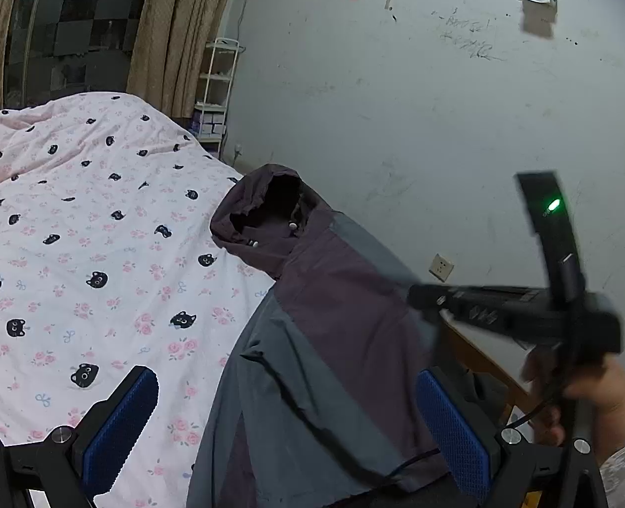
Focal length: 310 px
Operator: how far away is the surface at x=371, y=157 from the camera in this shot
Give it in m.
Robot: 1.3
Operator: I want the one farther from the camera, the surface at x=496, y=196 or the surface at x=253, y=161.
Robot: surface at x=253, y=161
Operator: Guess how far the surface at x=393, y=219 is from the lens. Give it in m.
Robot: 1.3
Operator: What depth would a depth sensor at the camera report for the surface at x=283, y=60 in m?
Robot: 1.5
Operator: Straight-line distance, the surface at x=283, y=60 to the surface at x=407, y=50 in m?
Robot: 0.7
